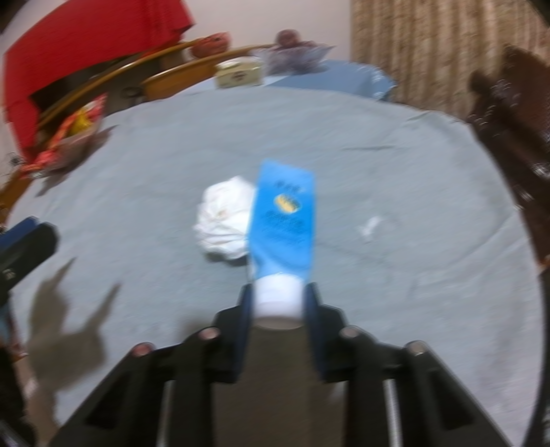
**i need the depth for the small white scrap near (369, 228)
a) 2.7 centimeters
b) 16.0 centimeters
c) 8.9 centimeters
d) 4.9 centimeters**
b

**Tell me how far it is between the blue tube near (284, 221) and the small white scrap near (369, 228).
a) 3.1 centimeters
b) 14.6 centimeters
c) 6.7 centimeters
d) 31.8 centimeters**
c

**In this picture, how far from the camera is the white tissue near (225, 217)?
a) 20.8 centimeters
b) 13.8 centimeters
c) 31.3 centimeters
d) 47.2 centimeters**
b

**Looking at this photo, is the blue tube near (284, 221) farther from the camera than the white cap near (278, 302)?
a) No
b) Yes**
b

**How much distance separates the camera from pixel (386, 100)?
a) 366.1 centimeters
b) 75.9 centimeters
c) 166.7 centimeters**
b

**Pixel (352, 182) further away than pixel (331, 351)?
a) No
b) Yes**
b

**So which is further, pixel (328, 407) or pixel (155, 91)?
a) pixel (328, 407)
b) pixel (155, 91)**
b

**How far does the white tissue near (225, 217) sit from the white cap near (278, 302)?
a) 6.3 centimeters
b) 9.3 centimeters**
a

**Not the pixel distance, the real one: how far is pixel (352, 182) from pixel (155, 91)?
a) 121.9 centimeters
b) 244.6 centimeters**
a

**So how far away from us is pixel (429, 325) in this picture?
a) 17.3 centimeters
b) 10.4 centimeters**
b

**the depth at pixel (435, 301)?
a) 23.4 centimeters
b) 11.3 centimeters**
b

